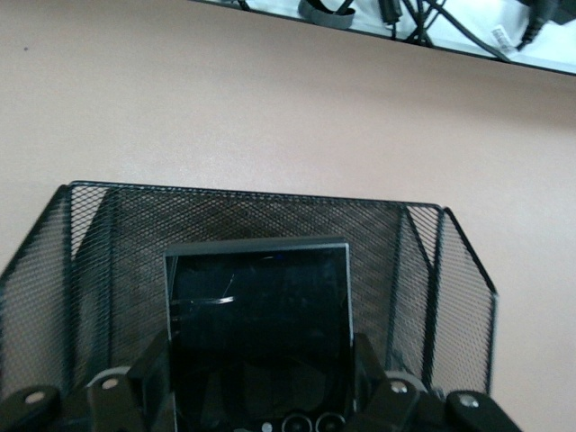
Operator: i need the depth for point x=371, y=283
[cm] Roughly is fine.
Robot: 31cm
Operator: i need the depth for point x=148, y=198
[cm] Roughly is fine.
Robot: 27cm
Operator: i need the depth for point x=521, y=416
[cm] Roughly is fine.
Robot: 35cm
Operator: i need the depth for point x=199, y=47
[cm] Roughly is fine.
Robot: 27cm
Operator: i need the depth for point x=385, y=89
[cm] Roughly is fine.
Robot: 30cm
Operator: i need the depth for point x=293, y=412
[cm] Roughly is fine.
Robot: 14cm
